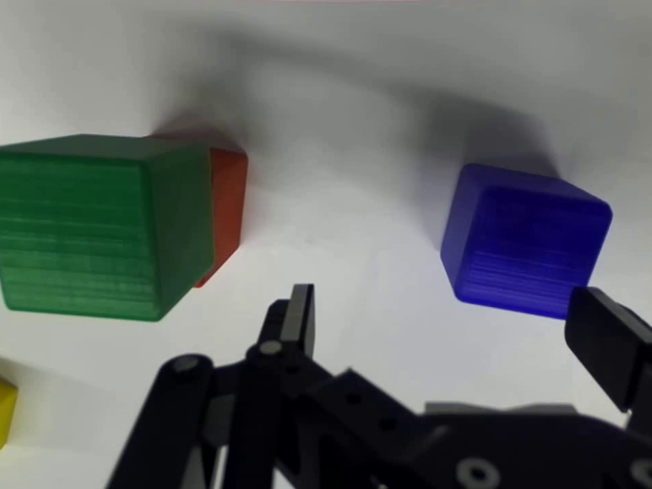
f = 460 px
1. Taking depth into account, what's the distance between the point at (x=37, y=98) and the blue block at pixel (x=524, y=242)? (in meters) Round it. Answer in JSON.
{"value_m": 0.23}
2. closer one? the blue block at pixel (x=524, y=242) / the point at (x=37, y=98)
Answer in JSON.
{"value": "blue block at pixel (x=524, y=242)"}
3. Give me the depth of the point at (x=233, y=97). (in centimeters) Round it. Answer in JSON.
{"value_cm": 22}
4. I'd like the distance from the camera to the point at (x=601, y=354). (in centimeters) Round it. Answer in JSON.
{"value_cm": 14}
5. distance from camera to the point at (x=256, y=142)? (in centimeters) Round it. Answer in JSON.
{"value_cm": 22}
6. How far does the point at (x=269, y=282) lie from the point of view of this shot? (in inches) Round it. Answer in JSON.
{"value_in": 10}
